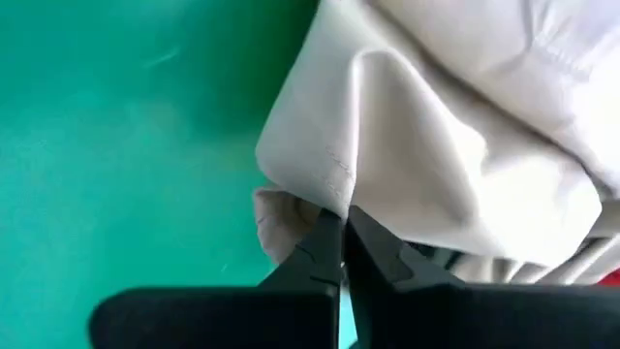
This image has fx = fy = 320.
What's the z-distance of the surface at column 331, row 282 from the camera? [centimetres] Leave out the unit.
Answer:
6.0
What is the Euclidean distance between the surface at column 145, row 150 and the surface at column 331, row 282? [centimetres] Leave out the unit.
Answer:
12.0
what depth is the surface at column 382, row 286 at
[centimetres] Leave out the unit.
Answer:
6.5
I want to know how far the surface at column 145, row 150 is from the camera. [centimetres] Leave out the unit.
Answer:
14.4
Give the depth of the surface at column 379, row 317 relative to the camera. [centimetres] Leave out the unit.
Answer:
6.9
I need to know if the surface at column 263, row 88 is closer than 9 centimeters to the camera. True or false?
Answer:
False.
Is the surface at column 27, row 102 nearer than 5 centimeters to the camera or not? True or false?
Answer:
False.
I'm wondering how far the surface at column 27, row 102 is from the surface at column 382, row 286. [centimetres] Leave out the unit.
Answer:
13.6
